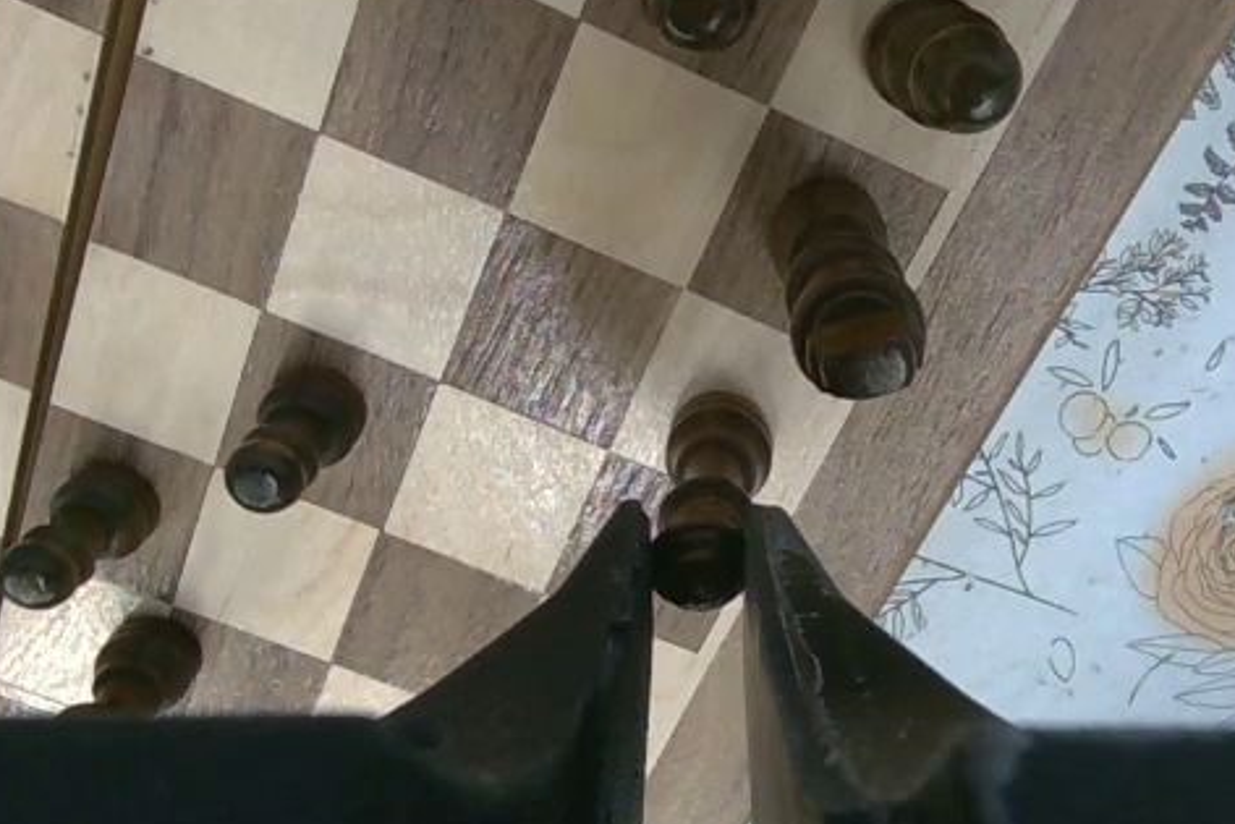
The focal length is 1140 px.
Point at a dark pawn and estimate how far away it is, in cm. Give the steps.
Position in the image: (100, 524)
Edges: (14, 602), (140, 476)
Apparent size = sqrt((140 - 14)^2 + (602 - 476)^2) = 178 px
True size ≈ 2.8 cm
Distance = focal length * true size / apparent size = 1140 * 2.8 / 178 = 17.9 cm
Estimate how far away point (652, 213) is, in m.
0.172
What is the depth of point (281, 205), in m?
0.172
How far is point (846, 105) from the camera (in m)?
0.165
